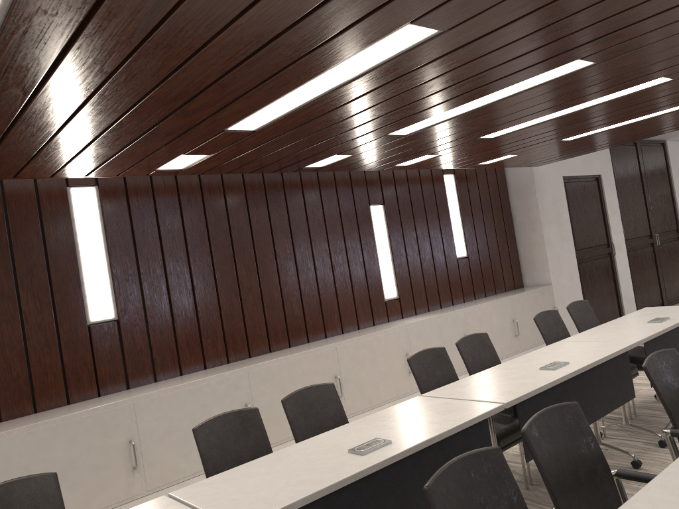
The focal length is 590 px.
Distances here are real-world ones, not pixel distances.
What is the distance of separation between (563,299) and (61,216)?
20.5ft

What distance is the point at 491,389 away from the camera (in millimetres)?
3232

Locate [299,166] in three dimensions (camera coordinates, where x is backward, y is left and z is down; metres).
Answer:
(-4.91, 0.33, -0.74)

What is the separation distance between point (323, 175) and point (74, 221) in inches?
98.2

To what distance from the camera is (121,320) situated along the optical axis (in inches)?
181

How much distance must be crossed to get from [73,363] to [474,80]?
341 centimetres

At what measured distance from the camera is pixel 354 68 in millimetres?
2714

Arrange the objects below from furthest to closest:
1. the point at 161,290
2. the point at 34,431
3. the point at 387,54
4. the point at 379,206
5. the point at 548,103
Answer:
1. the point at 379,206
2. the point at 161,290
3. the point at 548,103
4. the point at 34,431
5. the point at 387,54

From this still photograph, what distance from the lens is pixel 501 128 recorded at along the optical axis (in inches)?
185

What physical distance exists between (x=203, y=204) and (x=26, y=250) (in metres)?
1.48

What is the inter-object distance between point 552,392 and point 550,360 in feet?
1.77

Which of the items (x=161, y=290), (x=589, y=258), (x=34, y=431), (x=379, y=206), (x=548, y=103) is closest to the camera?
(x=34, y=431)

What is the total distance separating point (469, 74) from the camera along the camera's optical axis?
3066 millimetres

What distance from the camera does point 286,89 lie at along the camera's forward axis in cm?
282

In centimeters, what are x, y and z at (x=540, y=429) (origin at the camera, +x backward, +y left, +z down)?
(-212, -72, 63)

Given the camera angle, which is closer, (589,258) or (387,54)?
(387,54)

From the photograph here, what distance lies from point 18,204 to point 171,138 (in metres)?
1.61

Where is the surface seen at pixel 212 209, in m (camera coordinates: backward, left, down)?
(-5.20, 1.12, -0.40)

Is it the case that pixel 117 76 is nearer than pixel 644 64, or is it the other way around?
pixel 117 76

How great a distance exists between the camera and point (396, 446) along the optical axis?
252cm

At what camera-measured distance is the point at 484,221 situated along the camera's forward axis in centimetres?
769

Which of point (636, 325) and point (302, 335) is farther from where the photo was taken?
point (302, 335)

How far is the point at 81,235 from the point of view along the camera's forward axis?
449 centimetres
